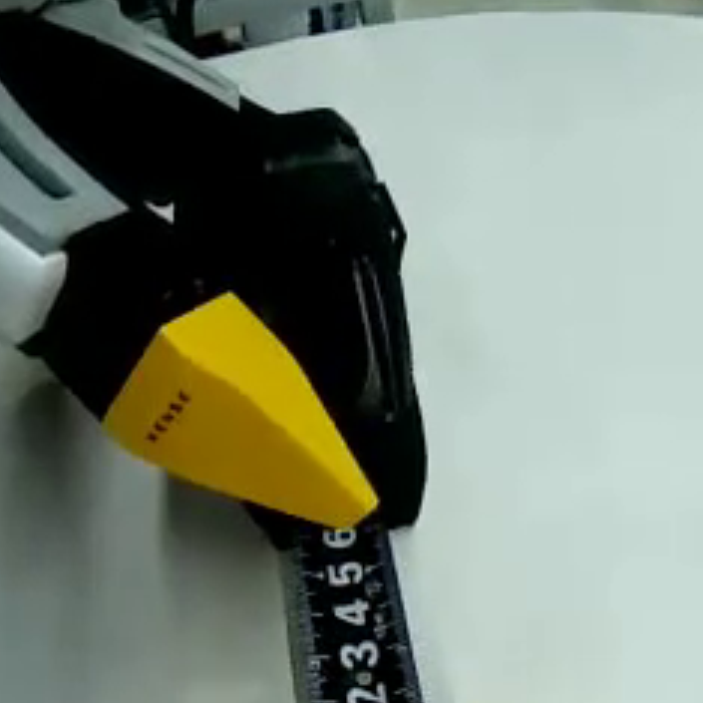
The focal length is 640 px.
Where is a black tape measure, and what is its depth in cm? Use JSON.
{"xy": [351, 650], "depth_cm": 12.4}
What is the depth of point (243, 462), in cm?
10.7
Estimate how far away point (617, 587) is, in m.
0.139
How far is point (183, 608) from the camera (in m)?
0.149
